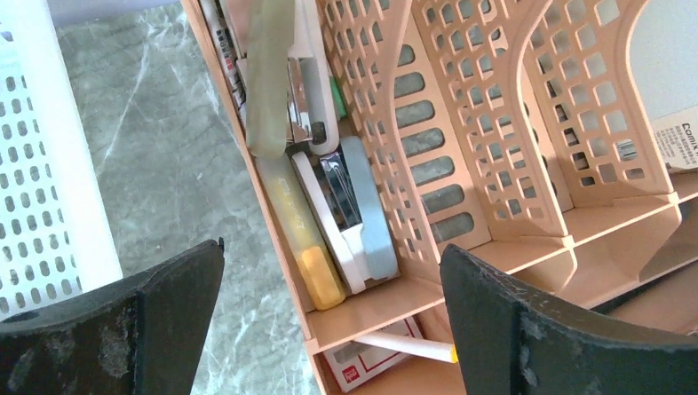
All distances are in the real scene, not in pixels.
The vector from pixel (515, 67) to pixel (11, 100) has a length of 32.9 cm.
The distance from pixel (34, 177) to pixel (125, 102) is 7.9 cm.
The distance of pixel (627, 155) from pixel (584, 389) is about 26.5 cm.
